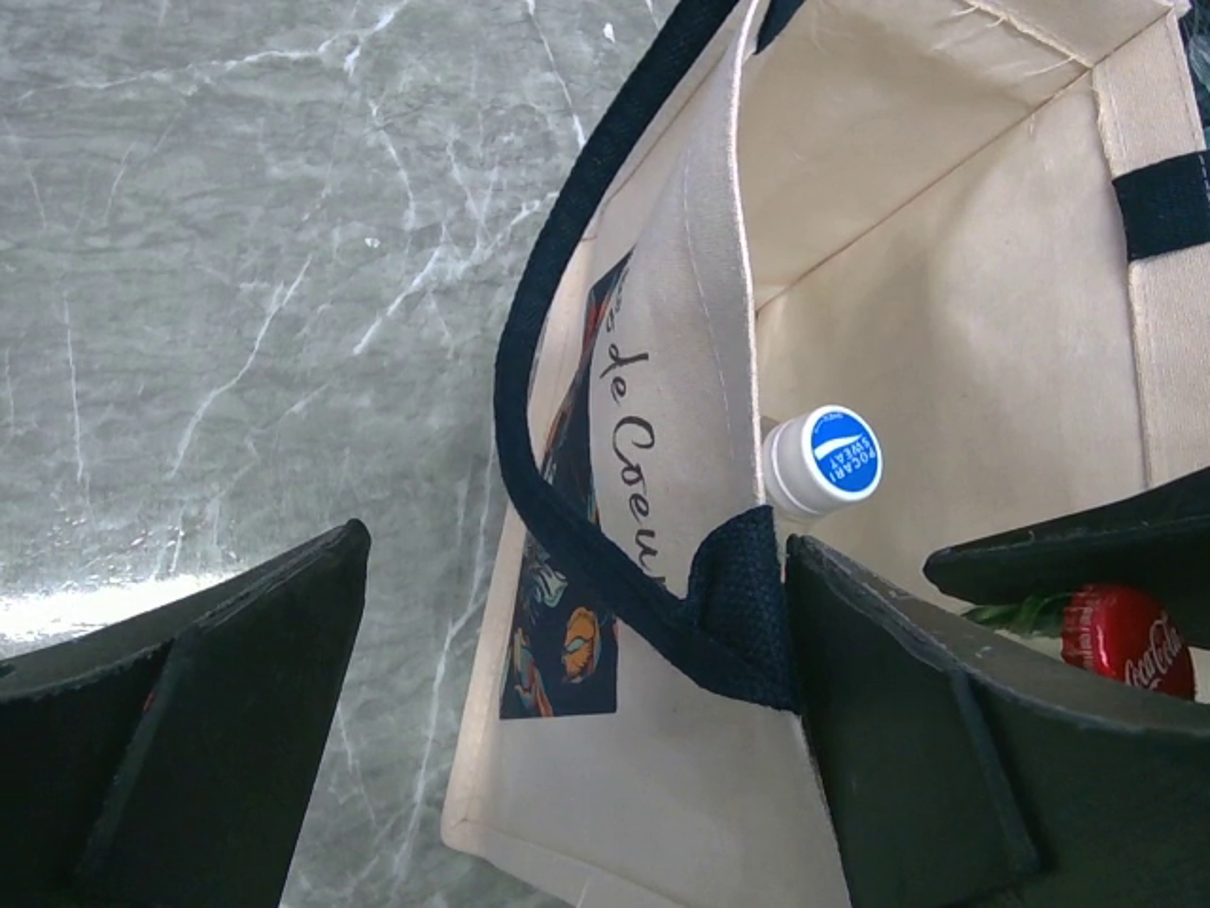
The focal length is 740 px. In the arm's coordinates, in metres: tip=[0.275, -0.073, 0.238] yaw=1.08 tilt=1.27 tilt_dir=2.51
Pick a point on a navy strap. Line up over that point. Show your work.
Navy strap: pixel (1161, 197)
Spot straight below the gripper: (392, 651)
Offset right in the picture ≈ 0.211 m
Offset up in the picture ≈ 0.144 m
Picture right, in the arm's axes = (cos(yaw), sin(yaw)) = (cos(1.08), sin(1.08)) = (0.471, 0.882)
Picture up, in the arm's axes = (-sin(yaw), cos(yaw)) = (-0.882, 0.471)
Move = offset right × picture right + offset up × picture up = 0.211 × (0.471, 0.882) + 0.144 × (-0.882, 0.471) = (-0.028, 0.254) m
New position = tip + move = (0.275, -0.073) + (-0.028, 0.254) = (0.247, 0.181) m
Distance to move = √((-0.028)² + 0.254²) = 0.256 m
Lined up to begin with (within 0.02 m)? 0.256 ≥ 0.02, so no
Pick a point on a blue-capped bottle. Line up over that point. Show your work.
Blue-capped bottle: pixel (821, 454)
Spot straight below the gripper: (392, 651)
Offset right in the picture ≈ 0.081 m
Offset up in the picture ≈ 0.040 m
Picture right, in the arm's axes = (cos(yaw), sin(yaw)) = (cos(1.08), sin(1.08)) = (0.471, 0.882)
Picture up, in the arm's axes = (-sin(yaw), cos(yaw)) = (-0.882, 0.471)
Move = offset right × picture right + offset up × picture up = 0.081 × (0.471, 0.882) + 0.040 × (-0.882, 0.471) = (0.003, 0.090) m
New position = tip + move = (0.275, -0.073) + (0.003, 0.090) = (0.278, 0.017) m
Distance to move = √(0.003² + 0.090²) = 0.090 m
Lined up to begin with (within 0.02 m)? 0.090 ≥ 0.02, so no
